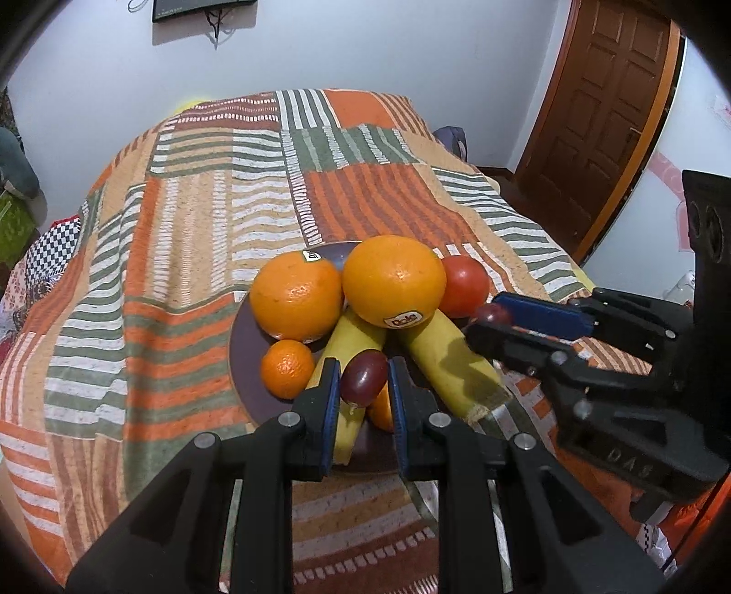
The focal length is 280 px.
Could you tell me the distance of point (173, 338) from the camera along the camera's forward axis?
19.0 cm

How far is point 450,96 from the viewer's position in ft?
4.04

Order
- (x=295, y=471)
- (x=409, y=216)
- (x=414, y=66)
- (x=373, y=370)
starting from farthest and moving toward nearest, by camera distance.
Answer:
1. (x=414, y=66)
2. (x=409, y=216)
3. (x=373, y=370)
4. (x=295, y=471)

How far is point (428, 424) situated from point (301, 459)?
0.04 m

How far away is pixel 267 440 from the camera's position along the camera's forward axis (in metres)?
0.07

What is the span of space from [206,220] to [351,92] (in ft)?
1.48

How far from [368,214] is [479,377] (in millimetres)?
225

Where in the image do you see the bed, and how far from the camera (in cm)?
[183, 229], 25.4 cm

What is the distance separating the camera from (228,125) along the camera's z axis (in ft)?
1.10

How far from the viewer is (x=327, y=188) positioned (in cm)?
33.5

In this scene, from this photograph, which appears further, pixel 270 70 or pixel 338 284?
pixel 270 70

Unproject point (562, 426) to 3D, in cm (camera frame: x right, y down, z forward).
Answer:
(6.8, 4.5, 7.1)

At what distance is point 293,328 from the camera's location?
17.1 centimetres

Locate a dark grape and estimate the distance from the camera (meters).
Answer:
(364,378), 0.111 meters

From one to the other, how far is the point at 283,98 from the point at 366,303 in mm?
486

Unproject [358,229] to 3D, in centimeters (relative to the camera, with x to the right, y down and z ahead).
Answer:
(-0.8, -7.0, 29.4)

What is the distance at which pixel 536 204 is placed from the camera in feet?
5.79

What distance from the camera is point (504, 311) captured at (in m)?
0.13

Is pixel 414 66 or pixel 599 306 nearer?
pixel 599 306
